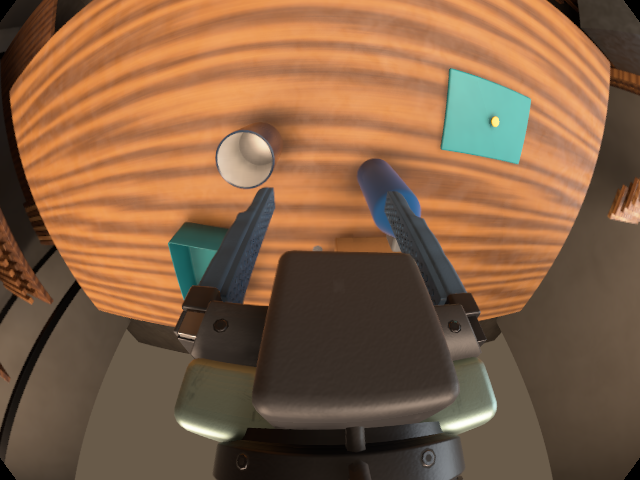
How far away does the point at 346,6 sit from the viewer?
21.8 cm

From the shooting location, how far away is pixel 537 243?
1.568ft

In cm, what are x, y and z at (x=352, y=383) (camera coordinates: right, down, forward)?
(0.4, 2.0, 2.8)

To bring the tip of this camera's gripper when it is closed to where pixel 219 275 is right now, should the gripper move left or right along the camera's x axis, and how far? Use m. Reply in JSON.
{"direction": "left", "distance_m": 0.048}

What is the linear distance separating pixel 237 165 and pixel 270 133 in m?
0.08

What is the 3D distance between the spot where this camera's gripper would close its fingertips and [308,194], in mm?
247

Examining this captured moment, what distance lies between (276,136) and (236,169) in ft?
0.25

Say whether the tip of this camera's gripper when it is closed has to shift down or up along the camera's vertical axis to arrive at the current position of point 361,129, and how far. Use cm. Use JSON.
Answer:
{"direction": "up", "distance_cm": 14.6}

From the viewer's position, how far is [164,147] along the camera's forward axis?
339 millimetres

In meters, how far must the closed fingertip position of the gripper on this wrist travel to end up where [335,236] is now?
0.29

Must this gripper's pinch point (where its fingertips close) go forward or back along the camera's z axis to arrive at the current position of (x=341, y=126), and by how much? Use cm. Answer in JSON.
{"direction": "forward", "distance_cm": 17.0}

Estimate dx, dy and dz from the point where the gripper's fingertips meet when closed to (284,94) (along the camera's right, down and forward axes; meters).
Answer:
(-0.062, -0.191, 0.138)

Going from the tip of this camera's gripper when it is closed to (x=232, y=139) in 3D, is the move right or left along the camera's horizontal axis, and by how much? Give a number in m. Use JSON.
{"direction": "left", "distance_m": 0.133}

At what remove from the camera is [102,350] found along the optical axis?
5.066 feet

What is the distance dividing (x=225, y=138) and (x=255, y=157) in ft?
0.34

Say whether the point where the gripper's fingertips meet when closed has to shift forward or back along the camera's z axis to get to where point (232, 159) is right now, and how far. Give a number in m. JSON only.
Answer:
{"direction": "forward", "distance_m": 0.153}

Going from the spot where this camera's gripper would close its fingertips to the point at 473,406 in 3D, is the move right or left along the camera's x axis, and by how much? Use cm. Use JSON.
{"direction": "right", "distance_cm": 2.9}

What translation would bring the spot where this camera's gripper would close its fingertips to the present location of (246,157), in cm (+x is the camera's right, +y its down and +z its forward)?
(-12.9, -10.7, 19.1)

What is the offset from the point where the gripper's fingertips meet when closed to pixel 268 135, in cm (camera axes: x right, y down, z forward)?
(-7.5, -10.6, 11.2)

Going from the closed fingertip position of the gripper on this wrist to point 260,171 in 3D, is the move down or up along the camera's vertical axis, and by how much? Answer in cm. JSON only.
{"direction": "up", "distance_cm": 7.6}
